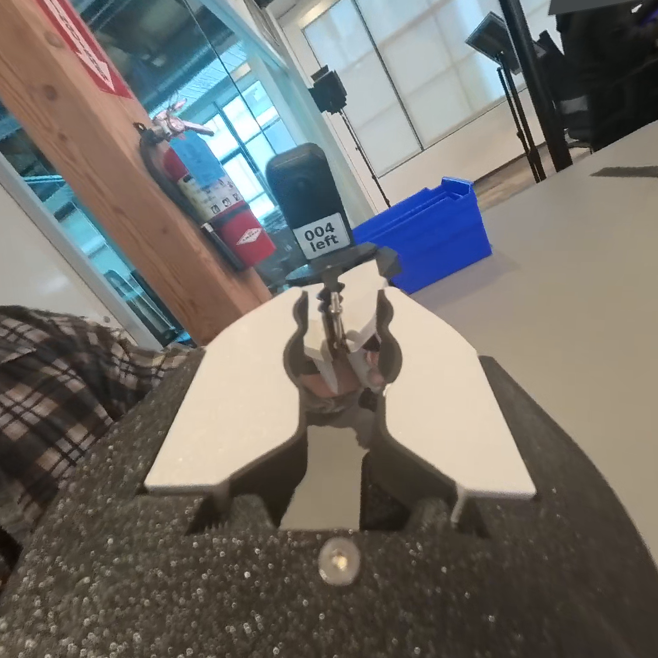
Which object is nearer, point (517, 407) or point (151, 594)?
point (151, 594)

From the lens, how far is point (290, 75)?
13.266 feet

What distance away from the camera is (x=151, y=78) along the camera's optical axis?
358.9 cm

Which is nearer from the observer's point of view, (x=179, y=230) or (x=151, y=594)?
(x=151, y=594)

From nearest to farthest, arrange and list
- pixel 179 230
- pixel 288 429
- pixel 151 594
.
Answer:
pixel 151 594, pixel 288 429, pixel 179 230

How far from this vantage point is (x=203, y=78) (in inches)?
150.99

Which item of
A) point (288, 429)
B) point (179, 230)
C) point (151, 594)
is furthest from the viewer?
point (179, 230)

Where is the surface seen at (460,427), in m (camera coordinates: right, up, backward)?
(0.027, -0.020, -0.073)

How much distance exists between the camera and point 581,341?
0.26 metres

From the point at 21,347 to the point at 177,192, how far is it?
1.629 ft

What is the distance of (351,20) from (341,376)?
5.38 m

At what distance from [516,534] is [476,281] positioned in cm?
41.9

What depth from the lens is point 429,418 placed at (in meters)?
0.07

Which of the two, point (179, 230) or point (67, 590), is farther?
point (179, 230)

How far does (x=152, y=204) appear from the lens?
2.470 feet

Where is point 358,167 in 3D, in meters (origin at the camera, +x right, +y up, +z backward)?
(0.392, 2.169, -4.618)

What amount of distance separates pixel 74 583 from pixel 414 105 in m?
5.37

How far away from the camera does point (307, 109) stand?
13.704 ft

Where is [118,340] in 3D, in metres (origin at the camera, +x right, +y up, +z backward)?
(-0.274, -0.013, -0.472)

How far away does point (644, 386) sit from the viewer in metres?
0.20

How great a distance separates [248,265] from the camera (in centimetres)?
83.0

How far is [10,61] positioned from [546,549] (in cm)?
104.2

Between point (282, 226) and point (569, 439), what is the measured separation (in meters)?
3.83
